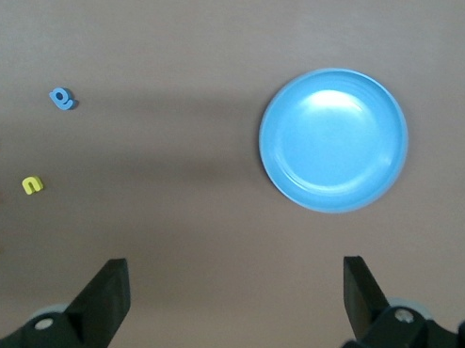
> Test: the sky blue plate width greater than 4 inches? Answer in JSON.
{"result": true}
